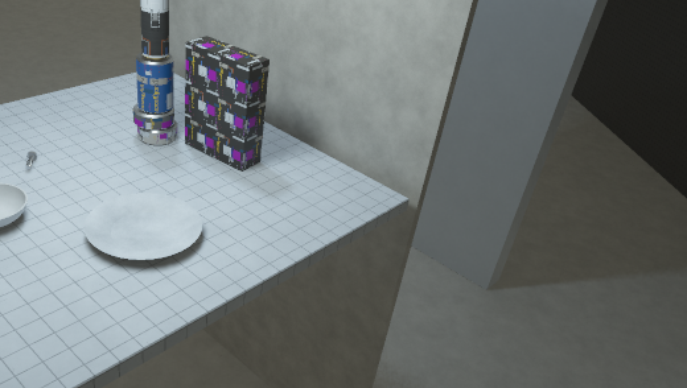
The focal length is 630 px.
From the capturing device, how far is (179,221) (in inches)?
41.98

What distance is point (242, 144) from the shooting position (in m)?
1.222

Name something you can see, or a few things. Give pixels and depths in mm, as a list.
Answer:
- can (155,20): 1168 mm
- box (225,102): 1204 mm
- plate (143,226): 1042 mm

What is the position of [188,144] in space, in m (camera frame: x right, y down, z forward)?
(-0.331, -0.105, 1.309)

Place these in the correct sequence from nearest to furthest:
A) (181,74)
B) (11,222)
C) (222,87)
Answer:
(11,222)
(222,87)
(181,74)

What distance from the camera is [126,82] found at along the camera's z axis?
153.5cm

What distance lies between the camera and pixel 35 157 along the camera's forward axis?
1.165 m

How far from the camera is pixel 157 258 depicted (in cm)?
95.6

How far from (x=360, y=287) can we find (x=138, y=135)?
60.7 centimetres

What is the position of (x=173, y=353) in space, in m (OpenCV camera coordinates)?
(-0.538, 0.502, 1.914)

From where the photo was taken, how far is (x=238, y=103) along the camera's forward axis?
1187 millimetres

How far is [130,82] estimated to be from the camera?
1.539 meters

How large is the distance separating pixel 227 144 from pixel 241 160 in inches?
1.65

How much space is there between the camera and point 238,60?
1157 millimetres

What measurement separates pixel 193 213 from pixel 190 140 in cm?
27.3

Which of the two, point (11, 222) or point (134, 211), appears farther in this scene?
point (134, 211)

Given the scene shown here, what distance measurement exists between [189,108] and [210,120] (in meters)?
0.059

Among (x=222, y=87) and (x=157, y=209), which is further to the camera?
(x=222, y=87)
